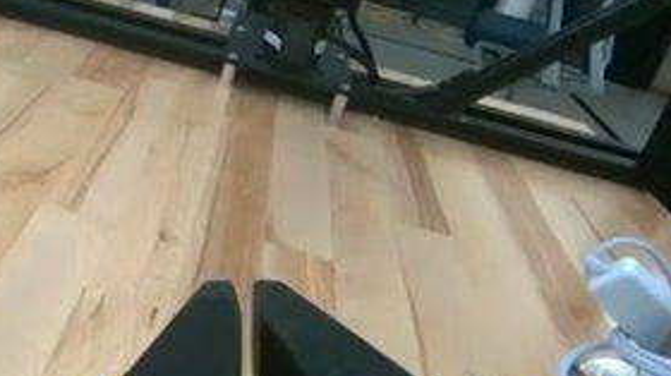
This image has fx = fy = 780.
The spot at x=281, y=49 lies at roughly 29 inches from the camera.
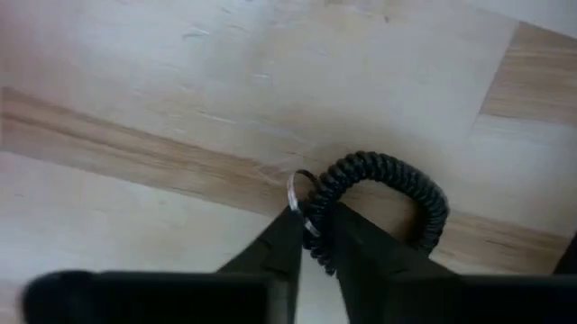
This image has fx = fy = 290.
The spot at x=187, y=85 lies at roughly 4 inches from the camera.
